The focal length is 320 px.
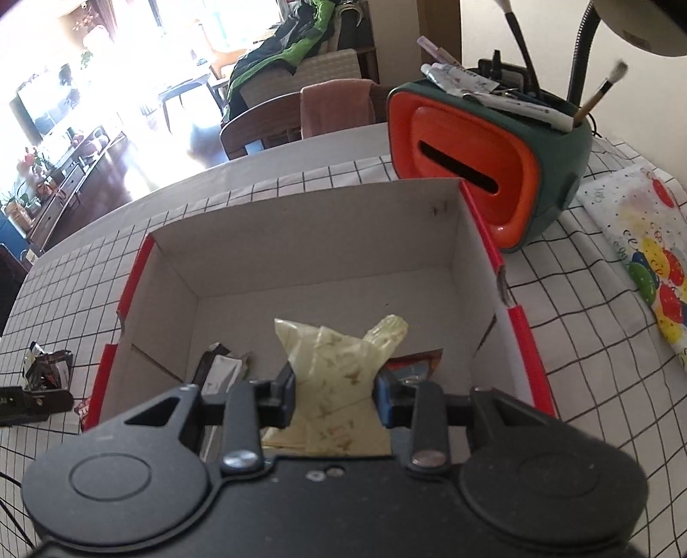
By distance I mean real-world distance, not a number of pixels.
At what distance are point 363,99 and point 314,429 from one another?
0.64 metres

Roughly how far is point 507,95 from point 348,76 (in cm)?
165.4

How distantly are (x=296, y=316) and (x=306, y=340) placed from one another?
0.563ft

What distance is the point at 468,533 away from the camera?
0.119ft

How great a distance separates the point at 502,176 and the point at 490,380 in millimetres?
167

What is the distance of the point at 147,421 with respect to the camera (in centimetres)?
6.8

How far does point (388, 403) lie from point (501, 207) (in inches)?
9.20

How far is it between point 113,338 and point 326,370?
1.138ft

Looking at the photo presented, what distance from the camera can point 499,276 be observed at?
0.17 metres

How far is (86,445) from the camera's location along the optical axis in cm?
4.8

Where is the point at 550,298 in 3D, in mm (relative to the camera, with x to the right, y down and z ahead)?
(209, 5, 263)

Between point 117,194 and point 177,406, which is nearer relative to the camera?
point 177,406

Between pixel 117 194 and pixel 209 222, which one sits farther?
pixel 117 194

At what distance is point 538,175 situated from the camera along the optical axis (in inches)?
7.63

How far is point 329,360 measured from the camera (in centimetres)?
12.3

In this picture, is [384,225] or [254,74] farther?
[254,74]

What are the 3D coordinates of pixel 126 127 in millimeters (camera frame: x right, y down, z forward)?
(-2806, -2214, 3148)

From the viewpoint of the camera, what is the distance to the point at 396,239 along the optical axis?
0.889ft

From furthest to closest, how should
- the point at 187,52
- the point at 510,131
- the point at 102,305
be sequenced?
the point at 187,52 → the point at 102,305 → the point at 510,131

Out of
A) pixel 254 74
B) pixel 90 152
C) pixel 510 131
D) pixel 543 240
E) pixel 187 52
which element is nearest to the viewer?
pixel 510 131

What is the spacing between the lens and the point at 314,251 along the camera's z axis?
283mm

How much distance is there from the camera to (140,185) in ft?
7.30

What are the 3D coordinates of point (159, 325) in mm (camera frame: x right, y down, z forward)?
(-159, 29, 253)
